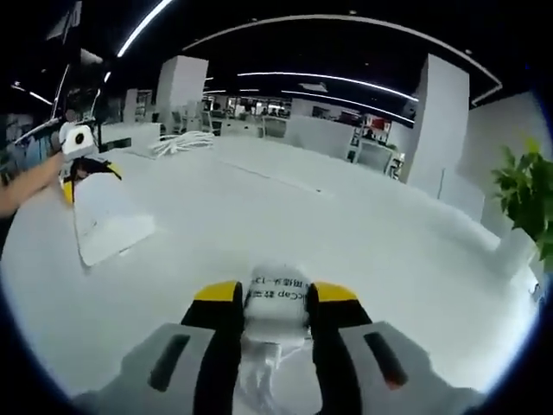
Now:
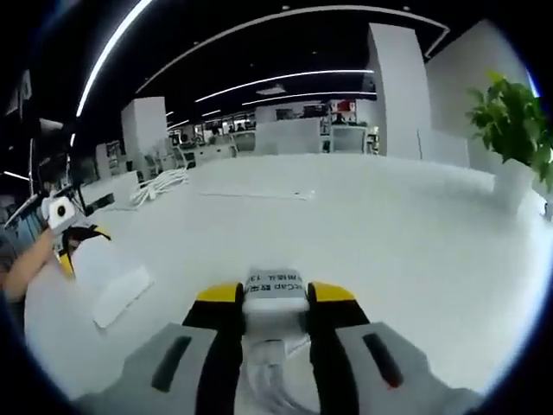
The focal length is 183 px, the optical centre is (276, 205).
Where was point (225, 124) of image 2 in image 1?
[259, 104]
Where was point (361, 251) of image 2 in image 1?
[366, 264]
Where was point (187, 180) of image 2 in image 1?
[212, 145]
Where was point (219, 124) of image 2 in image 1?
[253, 102]
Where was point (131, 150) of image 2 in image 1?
[162, 102]
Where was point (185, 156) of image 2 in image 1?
[212, 124]
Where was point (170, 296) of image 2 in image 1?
[170, 254]
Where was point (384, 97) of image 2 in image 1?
[420, 128]
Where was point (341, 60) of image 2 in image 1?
[390, 79]
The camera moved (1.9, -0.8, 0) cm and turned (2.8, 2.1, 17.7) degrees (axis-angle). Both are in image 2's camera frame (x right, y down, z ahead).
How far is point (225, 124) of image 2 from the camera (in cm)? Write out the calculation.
Same point in image 1: (259, 104)
Lens distortion: too large to triangulate
Depth ≈ 458.9 cm
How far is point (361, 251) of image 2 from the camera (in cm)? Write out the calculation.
Same point in image 1: (366, 264)
Lens distortion: too large to triangulate
Depth ≈ 18.5 cm
